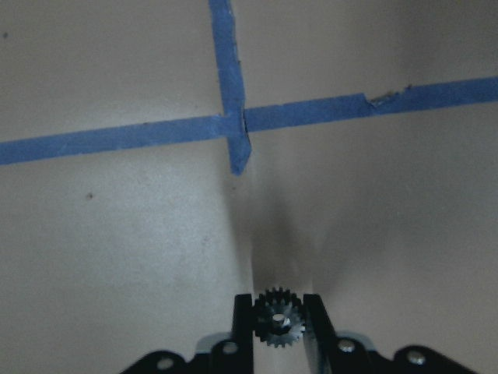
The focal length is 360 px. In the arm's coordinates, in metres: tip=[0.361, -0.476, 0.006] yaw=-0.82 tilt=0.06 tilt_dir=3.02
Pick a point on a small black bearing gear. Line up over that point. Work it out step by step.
Small black bearing gear: at (278, 319)
Where the gripper would land: (277, 317)
Gap right in the image ≈ 0.000 m
Gap up in the image ≈ 0.008 m
Image right, in the arm's axes = (cos(yaw), sin(yaw)) = (cos(-0.82), sin(-0.82)) = (0.682, -0.731)
Image up, in the arm's axes = (-sin(yaw), cos(yaw)) = (0.731, 0.682)
Move = gap right · image right + gap up · image up = 0.000 · (0.682, -0.731) + 0.008 · (0.731, 0.682) = (0.006, 0.005) m
New position = tip + move = (0.361, -0.476) + (0.006, 0.005) = (0.367, -0.471) m
Length of the move = √(0.006² + 0.005²) = 0.008 m
Lined up to begin with (within 0.02 m)? 0.008 < 0.02, so yes
